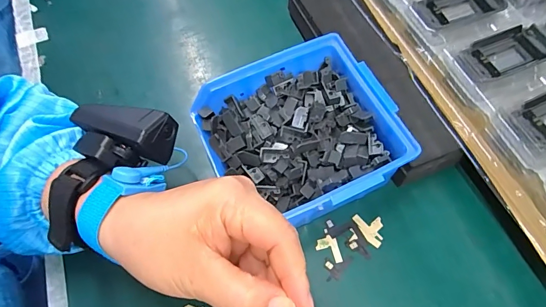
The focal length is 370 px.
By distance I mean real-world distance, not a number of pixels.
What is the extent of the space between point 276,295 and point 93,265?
0.168m

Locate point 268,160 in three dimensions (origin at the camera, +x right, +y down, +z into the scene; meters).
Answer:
(-0.003, 0.005, 0.283)

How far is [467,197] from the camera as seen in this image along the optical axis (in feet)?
0.966

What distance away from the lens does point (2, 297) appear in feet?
0.827

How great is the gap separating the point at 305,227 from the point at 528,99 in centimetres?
18.9

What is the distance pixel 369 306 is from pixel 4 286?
261 millimetres

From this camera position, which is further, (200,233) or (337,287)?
(337,287)

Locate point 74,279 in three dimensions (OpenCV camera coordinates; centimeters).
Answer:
(-14.7, 9.4, 27.3)

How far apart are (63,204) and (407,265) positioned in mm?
240

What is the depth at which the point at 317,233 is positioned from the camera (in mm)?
289

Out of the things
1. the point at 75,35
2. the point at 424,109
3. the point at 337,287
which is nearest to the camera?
the point at 337,287

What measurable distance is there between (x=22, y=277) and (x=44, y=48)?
0.764ft

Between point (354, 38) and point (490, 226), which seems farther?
point (354, 38)

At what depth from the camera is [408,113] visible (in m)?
0.299

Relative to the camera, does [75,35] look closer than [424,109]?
No

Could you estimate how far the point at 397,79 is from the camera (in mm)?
315

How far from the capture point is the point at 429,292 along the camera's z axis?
0.267 metres

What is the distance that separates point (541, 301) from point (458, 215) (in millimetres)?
76

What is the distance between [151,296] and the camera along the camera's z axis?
0.272m

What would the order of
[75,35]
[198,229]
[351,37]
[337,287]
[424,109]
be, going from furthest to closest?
[75,35]
[351,37]
[424,109]
[337,287]
[198,229]

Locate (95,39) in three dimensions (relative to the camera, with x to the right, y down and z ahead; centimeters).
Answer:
(-19.2, -12.4, 39.7)

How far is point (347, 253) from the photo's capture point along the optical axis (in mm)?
282

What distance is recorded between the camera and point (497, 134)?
26.3 cm
